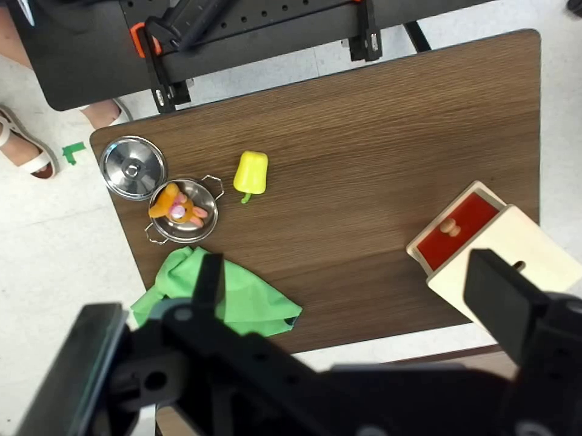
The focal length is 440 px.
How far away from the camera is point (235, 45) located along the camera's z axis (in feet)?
1.886

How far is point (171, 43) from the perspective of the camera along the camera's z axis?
1.815 feet

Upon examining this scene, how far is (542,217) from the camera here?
144.0 centimetres

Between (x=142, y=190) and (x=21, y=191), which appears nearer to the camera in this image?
(x=142, y=190)

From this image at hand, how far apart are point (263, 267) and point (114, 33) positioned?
395 millimetres

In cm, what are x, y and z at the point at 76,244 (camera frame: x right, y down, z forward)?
(-72.5, 8.9, 147.6)

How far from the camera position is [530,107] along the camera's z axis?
0.615 m

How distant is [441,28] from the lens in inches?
47.75

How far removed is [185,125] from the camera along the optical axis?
62.2cm

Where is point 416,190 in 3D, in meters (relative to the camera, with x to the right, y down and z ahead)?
(0.184, -0.040, 0.660)

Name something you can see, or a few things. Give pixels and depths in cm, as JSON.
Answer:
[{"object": "silver pot", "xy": [205, 197], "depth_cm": 65.4}]

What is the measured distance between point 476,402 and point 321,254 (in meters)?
0.615

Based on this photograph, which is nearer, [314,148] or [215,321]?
[215,321]

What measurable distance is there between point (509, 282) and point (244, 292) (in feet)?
1.944

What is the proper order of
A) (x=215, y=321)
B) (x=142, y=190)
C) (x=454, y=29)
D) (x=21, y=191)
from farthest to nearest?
1. (x=21, y=191)
2. (x=454, y=29)
3. (x=142, y=190)
4. (x=215, y=321)

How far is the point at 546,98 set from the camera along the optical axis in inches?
50.90

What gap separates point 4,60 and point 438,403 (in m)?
1.512

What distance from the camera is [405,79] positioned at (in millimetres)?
598
